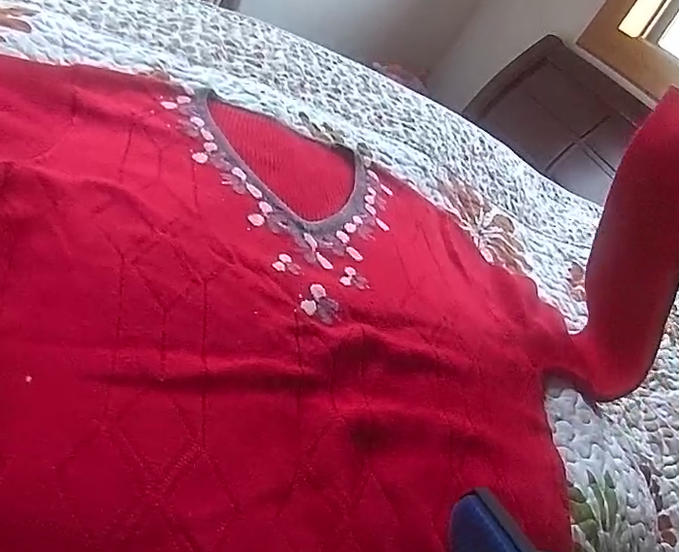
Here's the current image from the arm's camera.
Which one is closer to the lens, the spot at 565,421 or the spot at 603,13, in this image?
spot at 565,421
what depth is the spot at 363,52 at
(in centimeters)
236.8
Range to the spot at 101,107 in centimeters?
41.4
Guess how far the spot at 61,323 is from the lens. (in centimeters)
26.2
